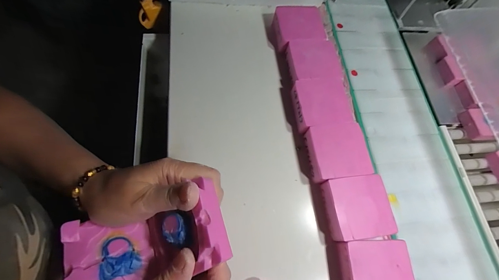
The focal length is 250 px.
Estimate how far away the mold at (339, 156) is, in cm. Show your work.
Opposite edges: (308, 156), (366, 146)
Real size: about 7.5 cm
Size in pixels = sqrt((366 - 308)^2 + (156 - 146)^2) = 59 px
Depth = focal length * real size / size in pixels = 250 * 7.5 / 59 = 31.8 cm
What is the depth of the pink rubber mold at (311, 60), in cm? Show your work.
Opposite edges: (287, 60), (339, 61)
Real size: about 7.7 cm
Size in pixels = sqrt((339 - 287)^2 + (61 - 60)^2) = 52 px
Depth = focal length * real size / size in pixels = 250 * 7.7 / 52 = 37.0 cm
